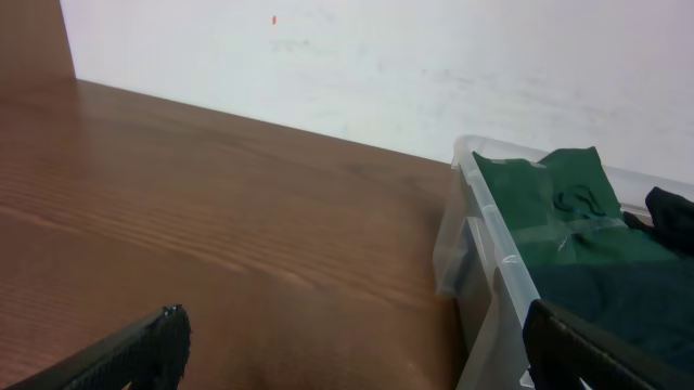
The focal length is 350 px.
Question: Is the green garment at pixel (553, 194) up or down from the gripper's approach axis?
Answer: down

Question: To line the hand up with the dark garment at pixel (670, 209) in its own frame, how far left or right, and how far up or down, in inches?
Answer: right 11.5, down 3.0

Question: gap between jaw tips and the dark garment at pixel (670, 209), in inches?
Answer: 14.4

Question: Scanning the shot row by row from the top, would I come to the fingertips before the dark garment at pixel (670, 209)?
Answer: no

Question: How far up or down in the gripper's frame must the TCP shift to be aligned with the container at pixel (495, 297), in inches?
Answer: down 2.9

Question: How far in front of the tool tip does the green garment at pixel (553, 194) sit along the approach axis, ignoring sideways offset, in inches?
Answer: 7.7

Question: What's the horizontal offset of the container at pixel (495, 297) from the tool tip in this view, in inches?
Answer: right 3.5

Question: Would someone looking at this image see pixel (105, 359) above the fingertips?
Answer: no

